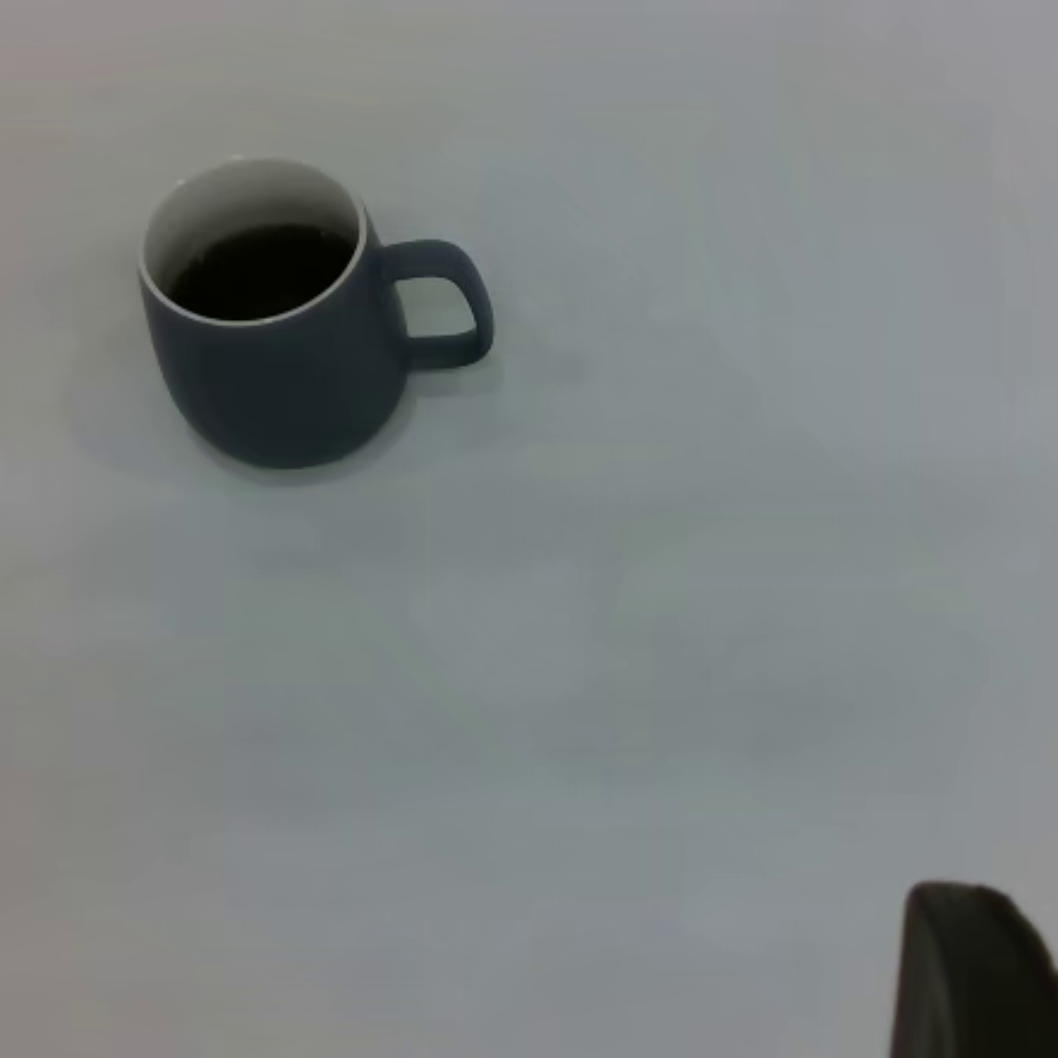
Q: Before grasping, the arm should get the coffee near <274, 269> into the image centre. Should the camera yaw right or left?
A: left
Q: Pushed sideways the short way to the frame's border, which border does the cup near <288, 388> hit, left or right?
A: left
